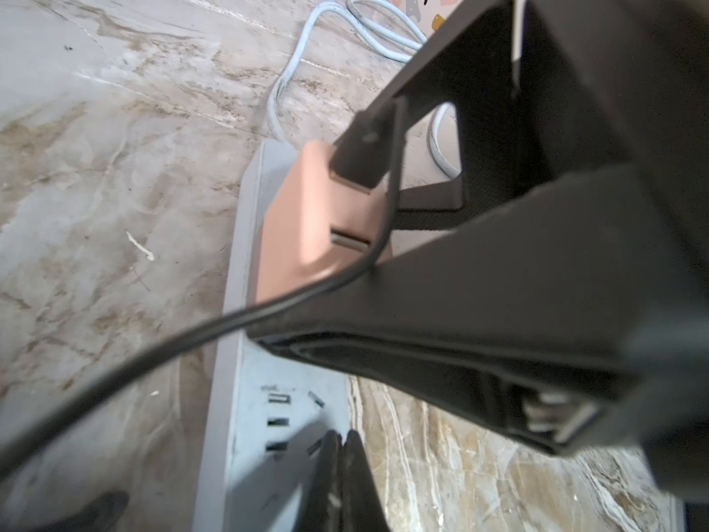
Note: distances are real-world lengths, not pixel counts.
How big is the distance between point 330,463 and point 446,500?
0.299 ft

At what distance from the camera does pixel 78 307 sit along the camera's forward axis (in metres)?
0.112

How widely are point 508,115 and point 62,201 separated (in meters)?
0.178

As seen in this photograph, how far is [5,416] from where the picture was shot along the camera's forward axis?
8.9 centimetres

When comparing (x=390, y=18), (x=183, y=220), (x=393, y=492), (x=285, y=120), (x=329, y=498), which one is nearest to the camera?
(x=329, y=498)

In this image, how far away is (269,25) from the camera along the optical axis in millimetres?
285

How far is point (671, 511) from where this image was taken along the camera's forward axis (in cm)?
18.6

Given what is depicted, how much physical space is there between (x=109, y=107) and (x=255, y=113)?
0.278 feet

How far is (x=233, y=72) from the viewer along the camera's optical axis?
8.93 inches

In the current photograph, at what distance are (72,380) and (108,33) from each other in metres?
0.213

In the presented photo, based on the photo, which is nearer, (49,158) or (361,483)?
(361,483)

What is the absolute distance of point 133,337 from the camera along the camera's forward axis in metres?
0.115

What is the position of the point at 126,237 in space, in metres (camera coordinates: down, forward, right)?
(-0.012, 0.133, -0.105)

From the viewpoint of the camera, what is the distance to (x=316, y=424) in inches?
3.91

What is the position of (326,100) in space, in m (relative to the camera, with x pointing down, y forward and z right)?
(-0.132, 0.259, -0.024)

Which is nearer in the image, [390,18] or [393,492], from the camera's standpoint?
[393,492]

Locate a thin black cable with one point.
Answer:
(218, 322)

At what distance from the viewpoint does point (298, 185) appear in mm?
70
